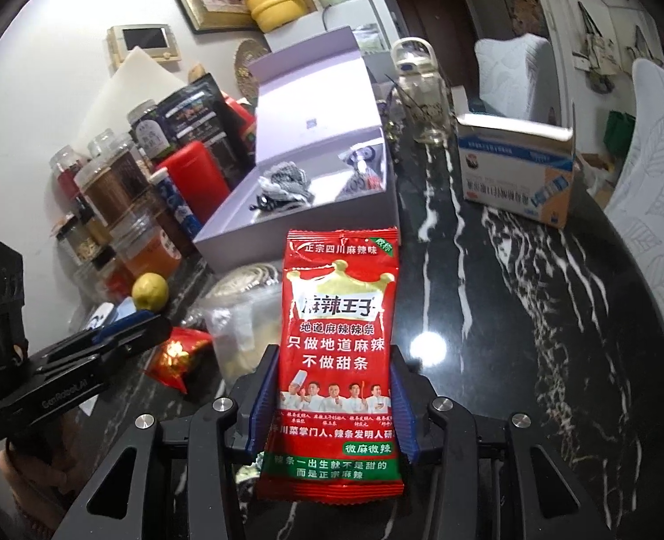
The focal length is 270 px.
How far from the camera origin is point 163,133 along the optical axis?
35.5 centimetres

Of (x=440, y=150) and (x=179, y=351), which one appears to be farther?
(x=440, y=150)

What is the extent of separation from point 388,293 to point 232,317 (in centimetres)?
12.9

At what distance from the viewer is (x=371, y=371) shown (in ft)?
0.340

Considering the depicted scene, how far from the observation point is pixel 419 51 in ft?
1.333

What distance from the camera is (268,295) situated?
0.661ft

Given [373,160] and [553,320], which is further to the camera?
[373,160]

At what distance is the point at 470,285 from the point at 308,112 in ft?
1.292

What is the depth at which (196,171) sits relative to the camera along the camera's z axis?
388mm

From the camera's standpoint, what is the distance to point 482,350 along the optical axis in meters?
0.149

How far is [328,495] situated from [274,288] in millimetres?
154

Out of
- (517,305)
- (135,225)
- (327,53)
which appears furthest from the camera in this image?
(327,53)

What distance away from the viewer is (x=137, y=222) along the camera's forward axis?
308 millimetres

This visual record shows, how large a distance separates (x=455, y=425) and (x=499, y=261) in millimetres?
172

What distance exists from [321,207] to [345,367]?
6.33 inches

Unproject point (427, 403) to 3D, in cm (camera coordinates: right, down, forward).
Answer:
(3.1, 4.2, 7.6)

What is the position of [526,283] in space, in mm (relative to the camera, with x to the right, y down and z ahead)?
(146, 9, 168)

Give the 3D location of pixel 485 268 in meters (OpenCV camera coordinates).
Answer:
(0.122, -0.002, 0.193)

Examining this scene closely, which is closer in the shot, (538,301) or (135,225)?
(538,301)

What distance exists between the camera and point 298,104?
42.8 centimetres

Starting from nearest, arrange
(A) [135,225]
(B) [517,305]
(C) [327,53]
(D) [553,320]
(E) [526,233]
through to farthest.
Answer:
1. (D) [553,320]
2. (B) [517,305]
3. (E) [526,233]
4. (A) [135,225]
5. (C) [327,53]

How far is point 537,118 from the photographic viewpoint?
37.1 centimetres

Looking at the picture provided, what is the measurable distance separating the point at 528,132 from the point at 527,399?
7.86 inches
